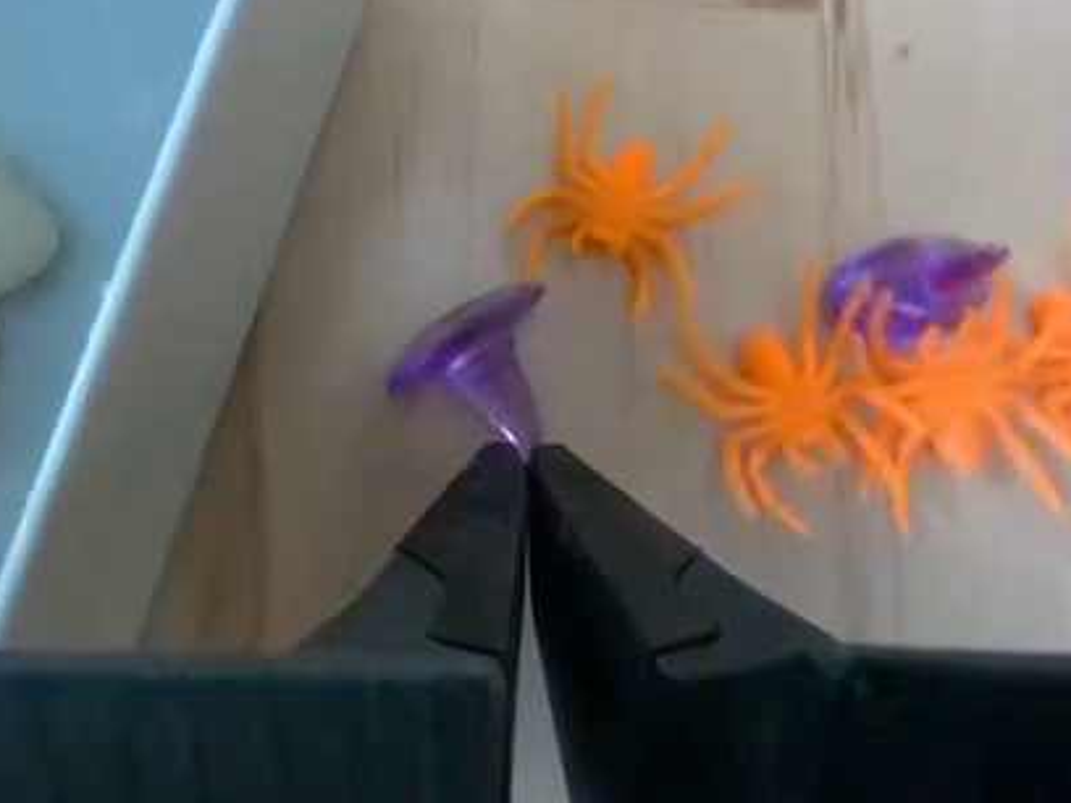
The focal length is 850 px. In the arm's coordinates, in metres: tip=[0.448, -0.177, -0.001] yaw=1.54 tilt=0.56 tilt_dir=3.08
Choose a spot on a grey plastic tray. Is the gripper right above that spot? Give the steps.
Grey plastic tray: pixel (171, 308)
Spot straight below the gripper: (526, 489)
Gap right in the picture ≈ -0.034 m
Gap up in the picture ≈ 0.014 m
Picture right, in the arm's axes = (cos(yaw), sin(yaw)) = (cos(1.54), sin(1.54)) = (0.031, 1.000)
Picture up, in the arm's axes = (-sin(yaw), cos(yaw)) = (-1.000, 0.031)
Move = gap right · picture right + gap up · picture up = -0.034 · (0.031, 1.000) + 0.014 · (-1.000, 0.031) = (-0.015, -0.034) m
Goal = tip + move = (0.448, -0.177) + (-0.015, -0.034) = (0.433, -0.211) m
Length of the move = √((-0.015)² + (-0.034)²) = 0.037 m
Lined up (within 0.02 m)? 0.037 ≥ 0.02, so no
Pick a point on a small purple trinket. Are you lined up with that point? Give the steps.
Small purple trinket: pixel (473, 352)
Spot straight below the gripper: (526, 489)
Gap right in the picture ≈ -0.007 m
Gap up in the picture ≈ 0.018 m
Picture right, in the arm's axes = (cos(yaw), sin(yaw)) = (cos(1.54), sin(1.54)) = (0.031, 1.000)
Picture up, in the arm's axes = (-sin(yaw), cos(yaw)) = (-1.000, 0.031)
Move = gap right · picture right + gap up · picture up = -0.007 · (0.031, 1.000) + 0.018 · (-1.000, 0.031) = (-0.018, -0.006) m
Goal = tip + move = (0.448, -0.177) + (-0.018, -0.006) = (0.430, -0.183) m
Length of the move = √((-0.018)² + (-0.006)²) = 0.019 m
Lined up (within 0.02 m)? 0.019 < 0.02, so yes
